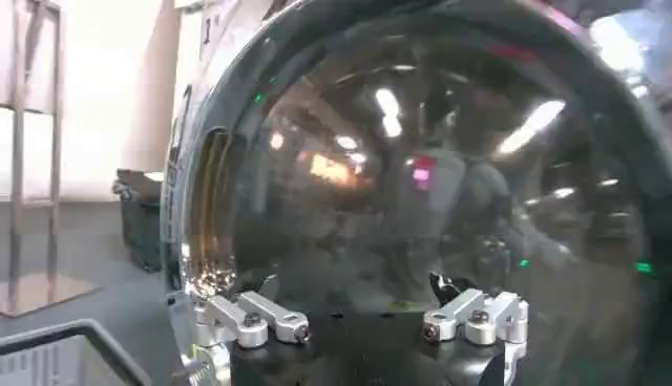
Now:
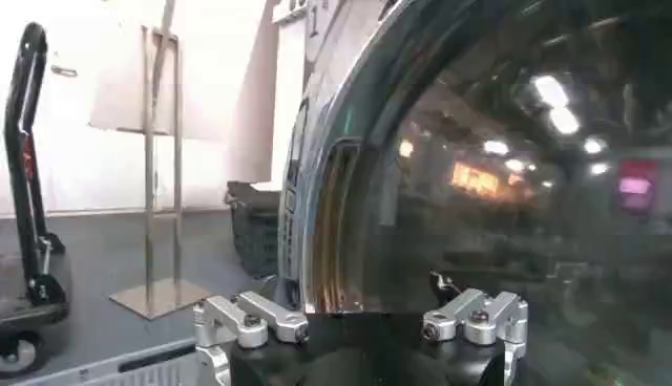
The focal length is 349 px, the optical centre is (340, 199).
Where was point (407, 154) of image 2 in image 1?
[277, 145]
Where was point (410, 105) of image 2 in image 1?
[273, 108]
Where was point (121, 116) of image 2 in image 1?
out of view
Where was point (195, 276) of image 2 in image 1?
[75, 271]
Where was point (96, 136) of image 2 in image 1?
out of view
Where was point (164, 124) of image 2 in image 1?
[40, 100]
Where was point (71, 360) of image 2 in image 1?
out of view
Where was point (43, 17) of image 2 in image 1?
out of view
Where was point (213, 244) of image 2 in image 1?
[99, 237]
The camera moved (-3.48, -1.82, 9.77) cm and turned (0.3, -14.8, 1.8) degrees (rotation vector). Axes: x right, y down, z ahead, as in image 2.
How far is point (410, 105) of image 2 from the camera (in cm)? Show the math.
Same point in image 1: (273, 108)
Lens distortion: small
Corrected for the turn = (273, 108) rotated by (-0.3, 14.8, -1.8) degrees = (361, 112)
Disparity in x = 361 - 410 = -49 px
Pixels from centre = 361 - 340 = 21 px
Depth = (focal length · move right - pixels from centre · move ahead) / disparity = (349 · (-3.48) - 21 · 9.77) / (-49) = (-1214.52 - 205.17) / (-49) = -1419.69 / (-49) = 29.0 cm
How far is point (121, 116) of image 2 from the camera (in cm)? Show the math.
Same point in image 1: out of view, so can't triangulate
Depth by eye ≈ 126.0 cm
